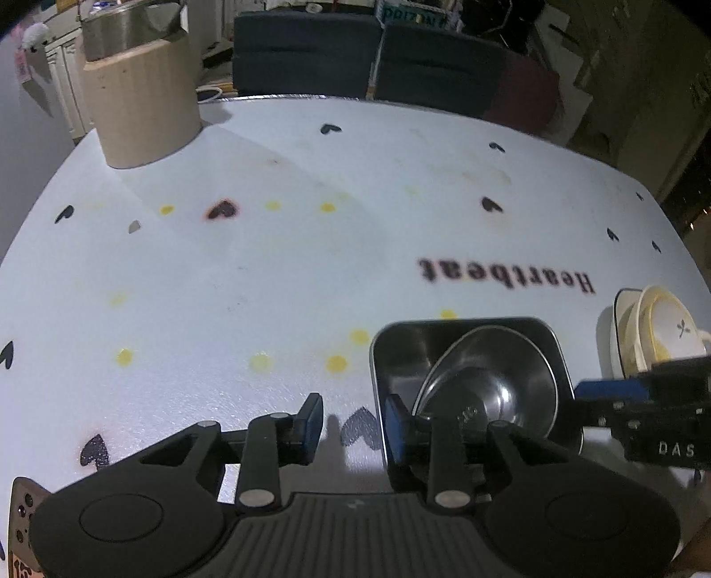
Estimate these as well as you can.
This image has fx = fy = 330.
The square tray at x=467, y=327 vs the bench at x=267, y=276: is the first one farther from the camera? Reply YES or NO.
NO.

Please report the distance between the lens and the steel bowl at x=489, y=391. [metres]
Around 0.195m.

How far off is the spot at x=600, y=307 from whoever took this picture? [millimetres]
Around 294mm.

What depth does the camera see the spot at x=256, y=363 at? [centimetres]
Around 21.5cm.

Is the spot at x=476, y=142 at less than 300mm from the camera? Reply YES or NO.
NO.

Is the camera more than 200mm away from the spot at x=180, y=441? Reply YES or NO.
NO.

